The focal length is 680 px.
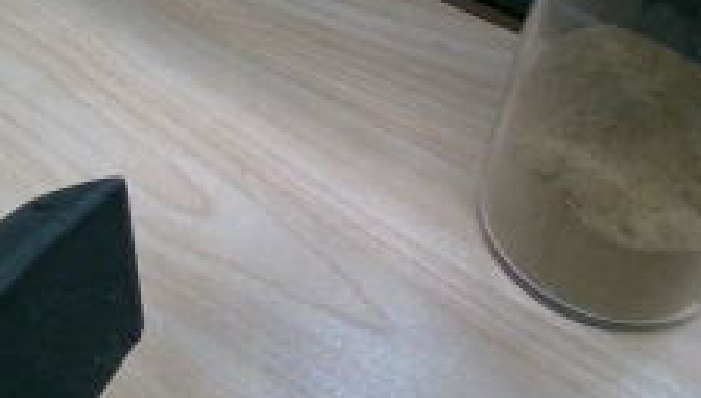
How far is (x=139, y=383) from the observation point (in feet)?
0.434

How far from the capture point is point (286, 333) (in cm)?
14.1

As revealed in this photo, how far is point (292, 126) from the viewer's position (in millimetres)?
182

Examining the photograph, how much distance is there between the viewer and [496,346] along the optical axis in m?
0.141

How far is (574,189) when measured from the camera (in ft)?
0.409

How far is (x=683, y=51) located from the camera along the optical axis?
96mm

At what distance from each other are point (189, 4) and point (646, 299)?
6.33 inches

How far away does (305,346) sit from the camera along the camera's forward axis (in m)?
0.139

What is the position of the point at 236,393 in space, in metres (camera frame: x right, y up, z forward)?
(-0.021, -0.036, 0.132)

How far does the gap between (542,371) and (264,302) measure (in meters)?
0.059

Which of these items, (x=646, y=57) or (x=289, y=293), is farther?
(x=289, y=293)

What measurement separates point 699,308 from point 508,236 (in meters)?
0.044

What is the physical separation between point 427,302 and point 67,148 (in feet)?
0.314

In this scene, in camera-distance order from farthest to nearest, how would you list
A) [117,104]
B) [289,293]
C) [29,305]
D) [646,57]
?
[117,104] > [289,293] > [646,57] > [29,305]

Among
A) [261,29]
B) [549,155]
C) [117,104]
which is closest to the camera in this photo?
[549,155]

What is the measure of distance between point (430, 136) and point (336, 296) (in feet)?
0.186

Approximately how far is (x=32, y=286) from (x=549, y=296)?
0.106m

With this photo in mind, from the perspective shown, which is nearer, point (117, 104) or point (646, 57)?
point (646, 57)

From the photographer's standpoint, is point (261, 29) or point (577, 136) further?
point (261, 29)

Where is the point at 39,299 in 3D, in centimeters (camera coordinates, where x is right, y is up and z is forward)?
(-3.1, -1.0, 7.1)

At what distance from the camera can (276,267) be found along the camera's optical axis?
5.96 inches

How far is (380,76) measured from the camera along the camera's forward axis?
19.8 cm

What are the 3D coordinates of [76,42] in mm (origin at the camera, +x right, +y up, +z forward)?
(-79, 46, 201)
